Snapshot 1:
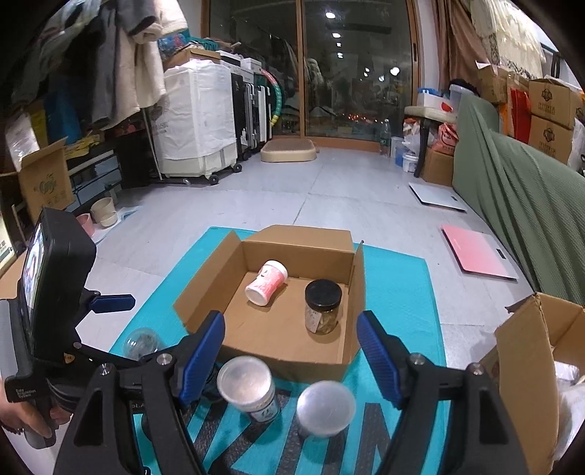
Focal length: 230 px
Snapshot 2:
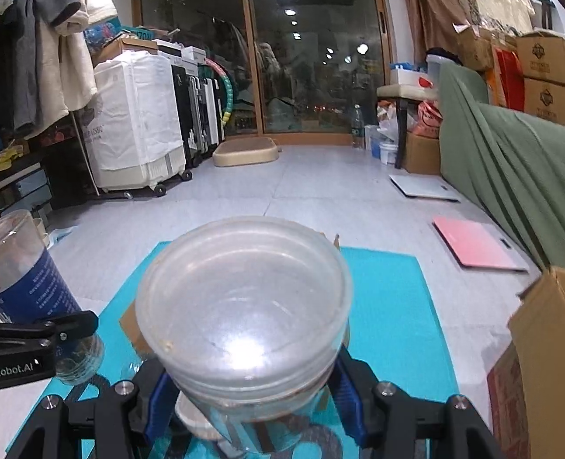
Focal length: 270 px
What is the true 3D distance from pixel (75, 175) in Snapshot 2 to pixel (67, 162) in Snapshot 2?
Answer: 9.9 centimetres
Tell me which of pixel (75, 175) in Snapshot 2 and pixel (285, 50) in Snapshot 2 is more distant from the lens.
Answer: Pixel (285, 50) in Snapshot 2
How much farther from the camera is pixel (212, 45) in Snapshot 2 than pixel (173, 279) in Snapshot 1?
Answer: 170.5 centimetres
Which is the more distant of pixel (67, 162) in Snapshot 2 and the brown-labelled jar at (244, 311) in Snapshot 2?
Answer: Pixel (67, 162) in Snapshot 2
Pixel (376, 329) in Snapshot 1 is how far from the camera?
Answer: 9.7 centimetres
